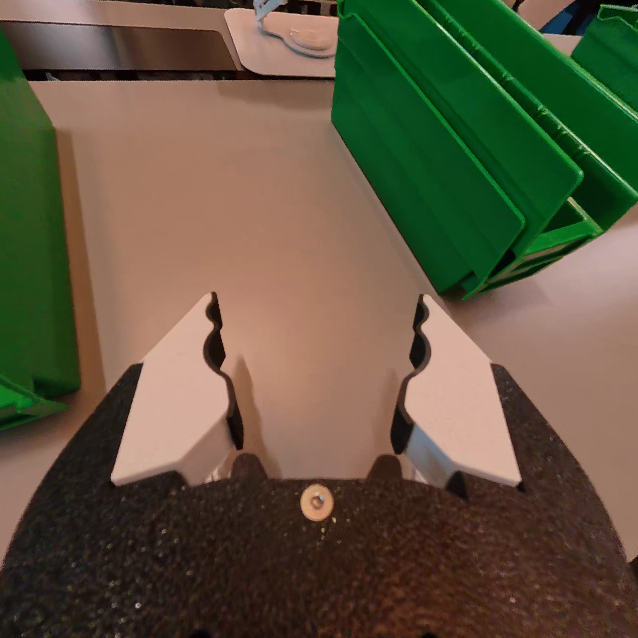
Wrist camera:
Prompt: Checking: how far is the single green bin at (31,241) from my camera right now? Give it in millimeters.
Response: 162

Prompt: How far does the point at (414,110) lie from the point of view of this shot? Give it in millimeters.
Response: 212

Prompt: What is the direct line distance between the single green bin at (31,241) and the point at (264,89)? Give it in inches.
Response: 12.6

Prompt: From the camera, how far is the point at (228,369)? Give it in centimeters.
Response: 19.6

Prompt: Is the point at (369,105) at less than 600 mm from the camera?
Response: yes

